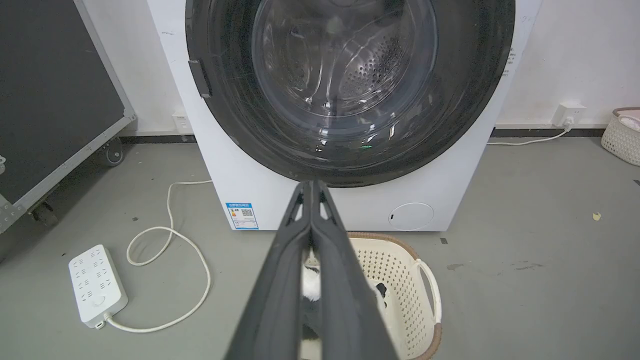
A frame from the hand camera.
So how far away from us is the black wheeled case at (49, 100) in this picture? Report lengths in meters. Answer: Roughly 0.741 m
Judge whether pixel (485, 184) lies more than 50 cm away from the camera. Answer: Yes
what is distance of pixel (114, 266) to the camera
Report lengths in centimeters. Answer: Roughly 67.0 cm
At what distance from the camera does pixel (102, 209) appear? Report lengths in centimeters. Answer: Roughly 86.2 cm
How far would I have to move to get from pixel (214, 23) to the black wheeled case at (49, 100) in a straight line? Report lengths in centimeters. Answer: Roughly 80.3 cm
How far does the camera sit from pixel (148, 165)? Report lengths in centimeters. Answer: Roughly 106.3 cm
